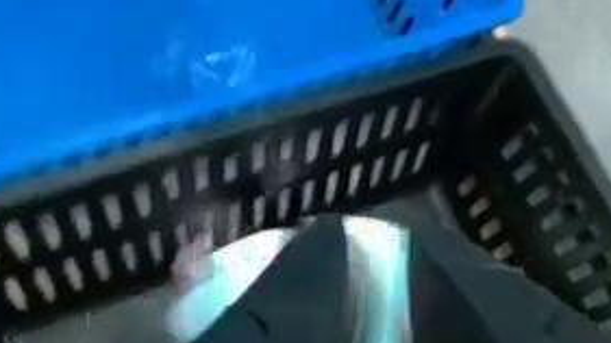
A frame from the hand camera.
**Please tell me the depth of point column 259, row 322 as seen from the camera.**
7.1 cm.

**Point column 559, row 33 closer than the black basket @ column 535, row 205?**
No.

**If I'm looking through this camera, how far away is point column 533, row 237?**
18.4 cm.

